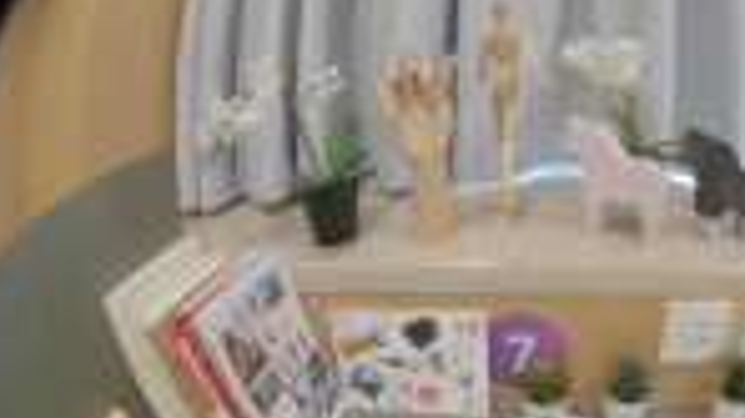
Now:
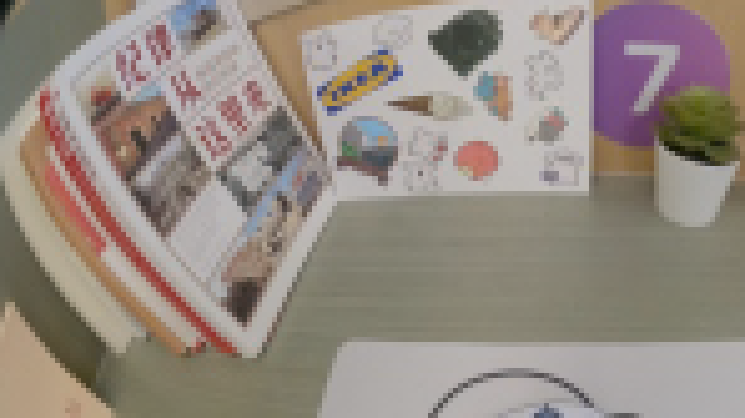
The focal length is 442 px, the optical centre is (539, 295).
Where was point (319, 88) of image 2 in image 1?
[339, 342]
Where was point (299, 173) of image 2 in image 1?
[326, 388]
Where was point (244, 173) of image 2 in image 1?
[299, 388]
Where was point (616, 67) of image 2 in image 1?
[501, 349]
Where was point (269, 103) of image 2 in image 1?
[309, 345]
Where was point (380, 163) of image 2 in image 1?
[373, 390]
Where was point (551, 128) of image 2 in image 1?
[466, 381]
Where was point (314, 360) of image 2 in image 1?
out of view
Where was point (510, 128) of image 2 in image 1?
[445, 380]
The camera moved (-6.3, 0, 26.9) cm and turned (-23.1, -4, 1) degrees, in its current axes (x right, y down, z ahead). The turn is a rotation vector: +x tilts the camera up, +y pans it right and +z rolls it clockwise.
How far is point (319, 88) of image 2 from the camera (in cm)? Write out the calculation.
Match in image 1: (339, 342)
Lens distortion: too large to triangulate
Depth by eye ≈ 27.7 cm
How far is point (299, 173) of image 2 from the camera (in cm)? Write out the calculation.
Match in image 1: (326, 388)
Lens distortion: too large to triangulate
Depth by eye ≈ 29.7 cm
